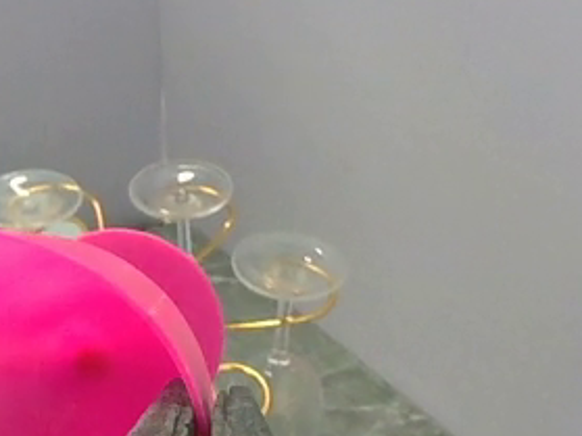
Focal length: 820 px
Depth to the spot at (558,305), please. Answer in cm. 70.2 cm
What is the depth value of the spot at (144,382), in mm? 169 mm
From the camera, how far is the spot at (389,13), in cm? 74.2 cm
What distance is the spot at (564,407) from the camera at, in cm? 73.0 cm
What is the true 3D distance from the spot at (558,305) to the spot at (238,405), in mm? 622 mm
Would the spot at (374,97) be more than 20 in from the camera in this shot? yes
